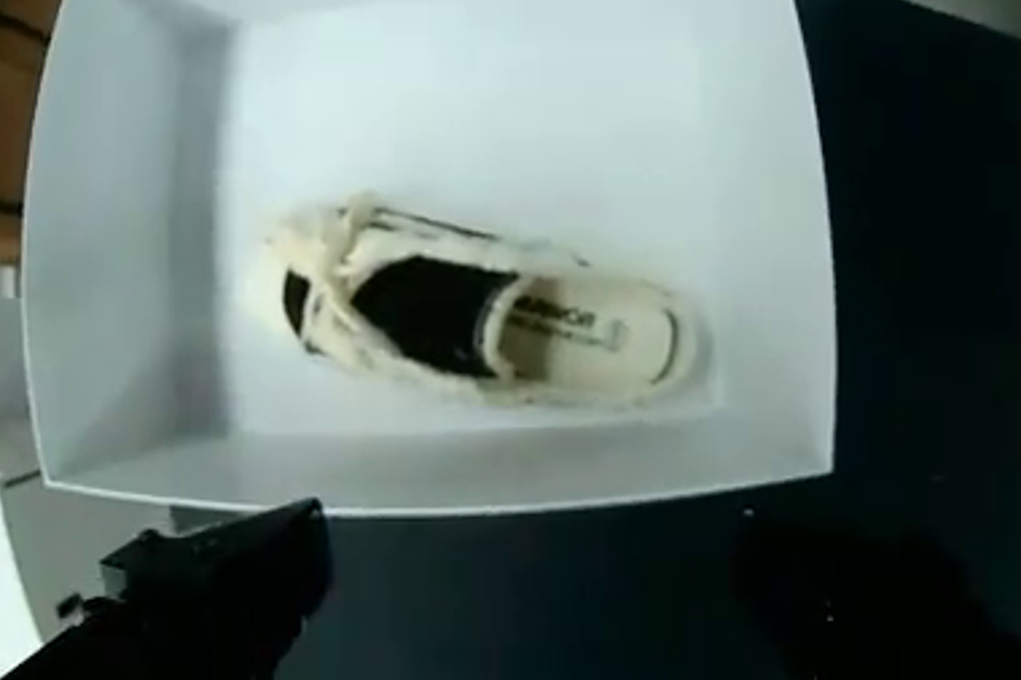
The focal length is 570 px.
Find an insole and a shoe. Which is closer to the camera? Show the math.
Insole: at (581, 331), depth ≈ 31.6 cm
Shoe: at (401, 296), depth ≈ 28.1 cm
Compare the depths: 28.1 < 31.6
Answer: shoe
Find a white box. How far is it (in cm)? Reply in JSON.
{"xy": [522, 41], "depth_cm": 33.9}
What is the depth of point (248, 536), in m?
0.079
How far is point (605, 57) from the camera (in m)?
0.341
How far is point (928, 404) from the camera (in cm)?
35.3
